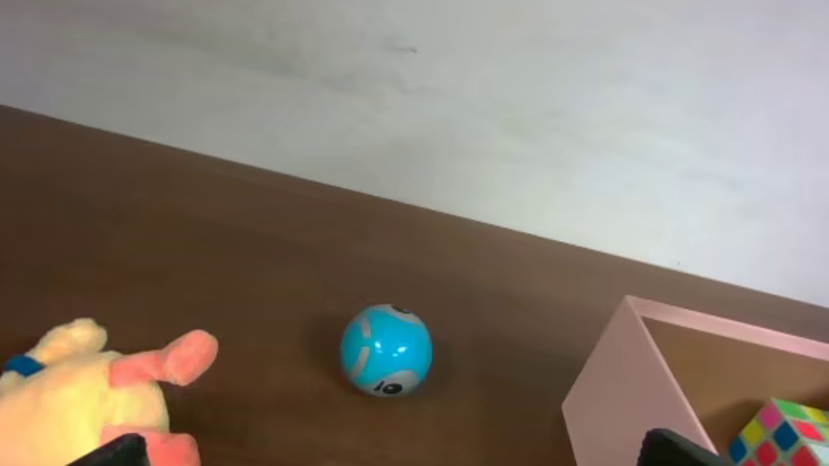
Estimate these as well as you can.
> If the blue ball were pushed sideways until it fit snugly against the colourful puzzle cube at (801, 447), which way would it travel in the photo, left or right?
right
> If you subtract the horizontal image position of the blue ball from that of the colourful puzzle cube at (801, 447), measured from the left edge, is the result positive?
yes
